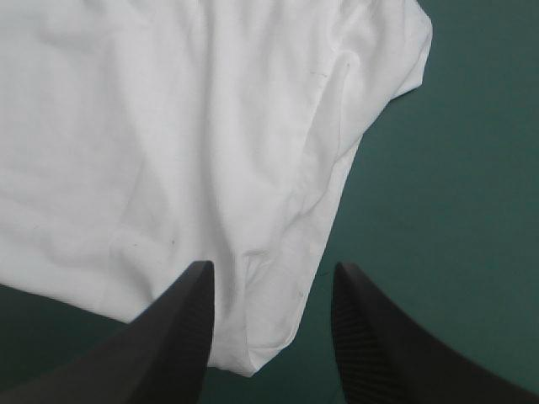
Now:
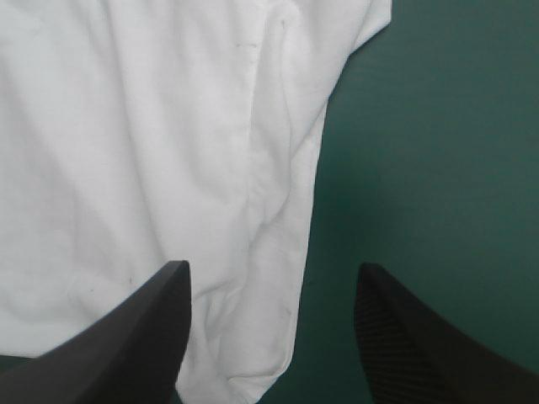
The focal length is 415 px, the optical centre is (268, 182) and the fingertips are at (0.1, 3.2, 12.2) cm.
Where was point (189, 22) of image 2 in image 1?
[277, 48]
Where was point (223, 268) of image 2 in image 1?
[264, 240]
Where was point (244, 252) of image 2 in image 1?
[280, 232]
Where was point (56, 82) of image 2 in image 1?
[150, 69]
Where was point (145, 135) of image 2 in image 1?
[221, 124]
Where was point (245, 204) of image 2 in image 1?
[290, 193]
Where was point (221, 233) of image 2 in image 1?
[268, 211]
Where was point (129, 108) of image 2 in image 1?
[211, 101]
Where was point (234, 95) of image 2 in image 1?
[301, 108]
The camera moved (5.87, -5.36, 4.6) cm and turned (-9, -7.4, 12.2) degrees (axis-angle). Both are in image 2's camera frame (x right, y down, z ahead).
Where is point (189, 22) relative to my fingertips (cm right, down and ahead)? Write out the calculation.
Match in image 1: (277, 48)
Lens distortion: small
Corrected for the turn = (277, 48) rotated by (9, 7.4, -12.2) degrees = (295, -34)
Parallax in x = 295 − 189 = 106 px
Pixels from centre = 295 − 268 = 27 px
Depth = (focal length × move right − pixels from centre × move ahead) / parallax = (415 × 5.87 − 27 × 4.6) / 106 = (2436.05 − 124.2) / 106 = 2311.85 / 106 = 21.8 cm
Right of the camera = (x − centre x) × depth / focal length = (189 − 268) × 21.8 / 415 = -4.1 cm
Down from the camera = (y − centre y) × depth / focal length = (22 − 182) × 21.8 / 415 = -8.4 cm
Offset = (right, down, depth) − fingertips = (-4.1, -8.4, 21.8) − (0.1, 3.2, 12.2) = (-4.2, -11.6, 9.6) cm
Between the fingers? no
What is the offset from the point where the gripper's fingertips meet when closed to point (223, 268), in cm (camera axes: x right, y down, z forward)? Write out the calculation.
Match in image 1: (264, 240)
Lens distortion: small
Corrected for the turn = (264, 240) rotated by (9, 7.4, -12.2) degrees = (323, 169)
Parallax in x = 323 − 223 = 100 px
Pixels from centre = 323 − 268 = 55 px
Depth = (focal length × move right − pixels from centre × move ahead) / parallax = (415 × 5.87 − 55 × 4.6) / 100 = (2436.05 − 253) / 100 = 2183.05 / 100 = 21.8 cm
Right of the camera = (x − centre x) × depth / focal length = (223 − 268) × 21.8 / 415 = -2.4 cm
Down from the camera = (y − centre y) × depth / focal length = (268 − 182) × 21.8 / 415 = 4.5 cm
Offset = (right, down, depth) − fingertips = (-2.4, 4.5, 21.8) − (0.1, 3.2, 12.2) = (-2.5, 1.3, 9.6) cm
Between the fingers? no
